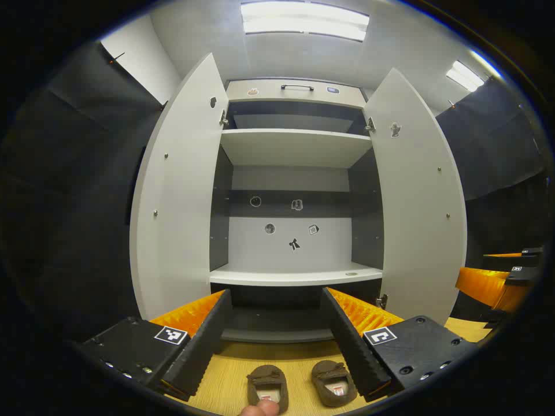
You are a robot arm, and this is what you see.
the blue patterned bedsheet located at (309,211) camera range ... not in this picture
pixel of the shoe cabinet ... (293,173)
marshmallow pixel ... marshmallow not found
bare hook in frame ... false
